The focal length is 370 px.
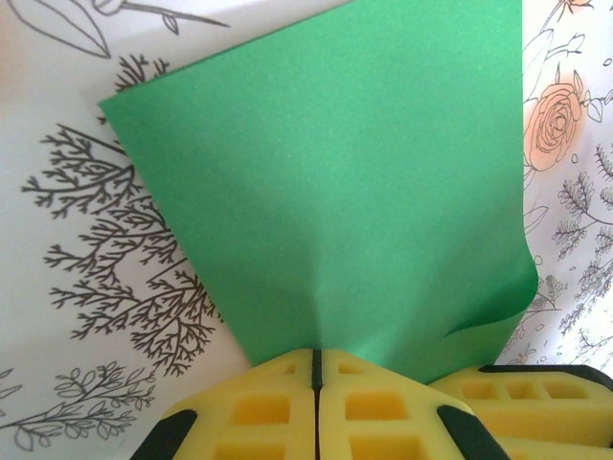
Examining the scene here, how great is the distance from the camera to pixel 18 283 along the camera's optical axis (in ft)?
0.189

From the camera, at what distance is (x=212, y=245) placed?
70mm

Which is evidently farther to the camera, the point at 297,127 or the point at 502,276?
the point at 502,276

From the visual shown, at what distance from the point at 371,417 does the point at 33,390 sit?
6.1cm

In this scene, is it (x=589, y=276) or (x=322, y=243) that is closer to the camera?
(x=322, y=243)

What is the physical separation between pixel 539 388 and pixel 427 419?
0.243ft

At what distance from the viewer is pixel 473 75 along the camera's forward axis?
0.287 ft

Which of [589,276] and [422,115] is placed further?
[589,276]

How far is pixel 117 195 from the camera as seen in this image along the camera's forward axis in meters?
0.060

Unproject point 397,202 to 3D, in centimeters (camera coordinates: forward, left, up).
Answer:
(9.0, -2.1, 0.7)

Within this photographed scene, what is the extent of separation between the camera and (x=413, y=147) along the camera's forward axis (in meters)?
0.086

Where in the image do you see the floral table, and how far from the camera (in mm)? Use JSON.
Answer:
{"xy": [57, 144], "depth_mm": 54}

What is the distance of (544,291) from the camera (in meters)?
0.146

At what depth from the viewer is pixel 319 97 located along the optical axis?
0.070 metres

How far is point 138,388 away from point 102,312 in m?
0.019

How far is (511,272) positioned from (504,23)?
7.9 centimetres

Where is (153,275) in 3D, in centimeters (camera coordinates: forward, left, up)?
(6.8, 2.8, -0.8)

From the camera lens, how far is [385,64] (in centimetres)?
7.4
